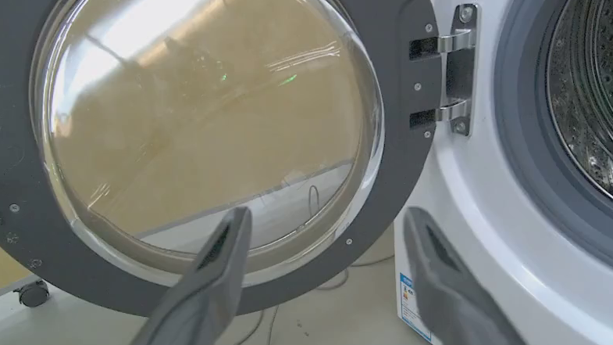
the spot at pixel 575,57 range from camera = 64 centimetres
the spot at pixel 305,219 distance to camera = 38 centimetres
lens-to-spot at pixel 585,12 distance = 62 centimetres
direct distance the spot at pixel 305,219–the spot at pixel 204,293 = 30 centimetres
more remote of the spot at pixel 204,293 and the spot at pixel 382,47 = the spot at pixel 382,47
